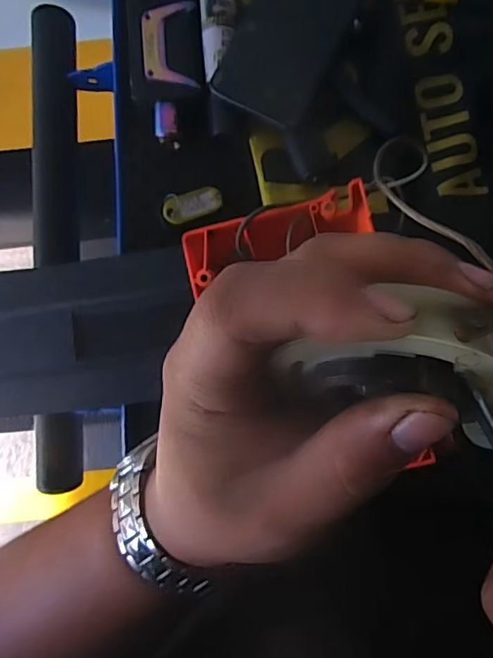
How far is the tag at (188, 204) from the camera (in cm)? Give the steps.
Edge pixels: (161, 213), (222, 199)
Real size ≈ 5.1 cm
Apparent size = √((222 - 161)² + (213 - 199)²) = 63 px
Focal length ≈ 520 px
Distance = focal length · real size / apparent size = 520 · 5.1 / 63 = 42.1 cm
